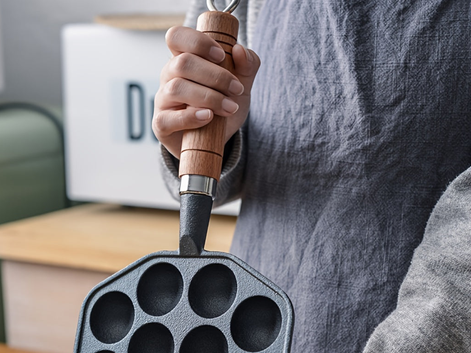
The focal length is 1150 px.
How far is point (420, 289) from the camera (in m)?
0.939
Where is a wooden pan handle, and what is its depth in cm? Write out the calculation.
Position in the image: (214, 131)
Endpoints: (200, 173), (224, 12)
Apparent span = sqrt((224 - 200)^2 + (173 - 12)^2) = 163 px
Actual span ≈ 13.3 cm
Depth = focal length * actual span / apparent span = 1150 * 13.3 / 163 = 93.8 cm
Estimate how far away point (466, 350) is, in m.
0.922
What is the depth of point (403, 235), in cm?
108.1
